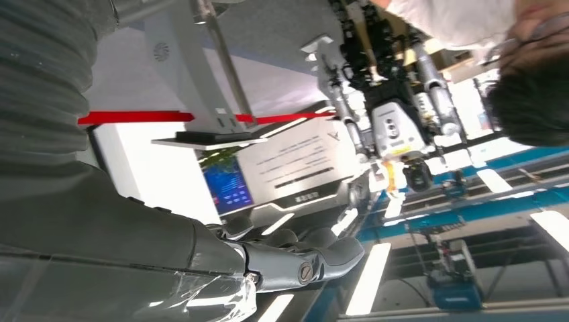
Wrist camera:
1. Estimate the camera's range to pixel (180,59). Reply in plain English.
The camera is 4.4 feet from pixel (180,59).
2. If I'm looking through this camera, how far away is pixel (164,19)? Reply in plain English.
4.4 feet or so.
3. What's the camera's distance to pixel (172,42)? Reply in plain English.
4.4 feet.
